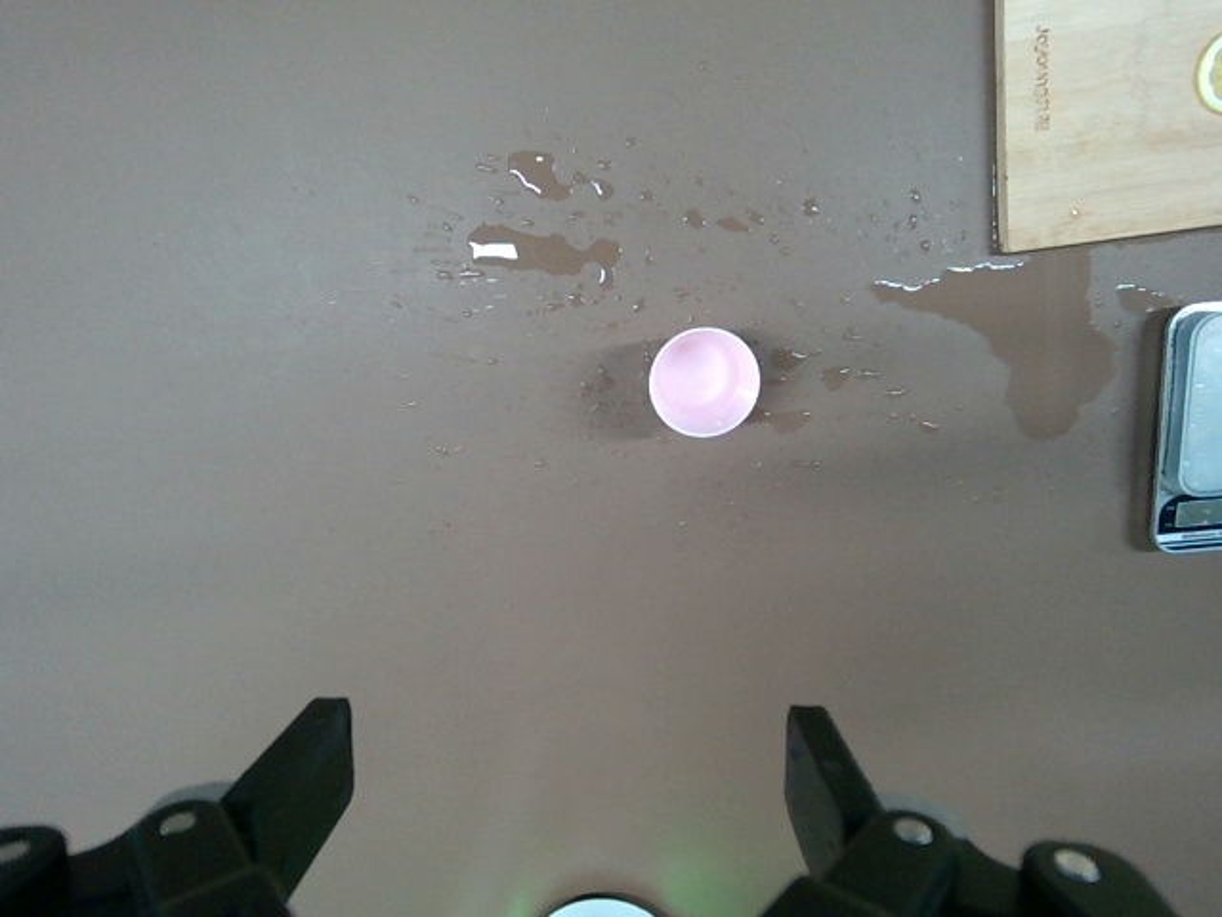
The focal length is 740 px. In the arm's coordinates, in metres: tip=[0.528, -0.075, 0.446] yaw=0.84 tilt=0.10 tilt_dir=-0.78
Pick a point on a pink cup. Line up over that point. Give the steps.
Pink cup: pixel (703, 379)
Where the gripper would land: (606, 440)
Offset right in the image ≈ 0.075 m
Offset up in the image ≈ 0.051 m
Image right, in the arm's axes = (cos(yaw), sin(yaw)) = (cos(0.84), sin(0.84)) = (0.667, 0.745)
Image up, in the arm's axes = (-sin(yaw), cos(yaw)) = (-0.745, 0.667)
Move = offset right * image right + offset up * image up = 0.075 * (0.667, 0.745) + 0.051 * (-0.745, 0.667) = (0.012, 0.090) m
New position = tip + move = (0.528, -0.075) + (0.012, 0.090) = (0.540, 0.015) m
Distance to move = sqrt(0.012^2 + 0.090^2) = 0.091 m
Lined up before the move (within 0.02 m)? 0.091 >= 0.02, so no
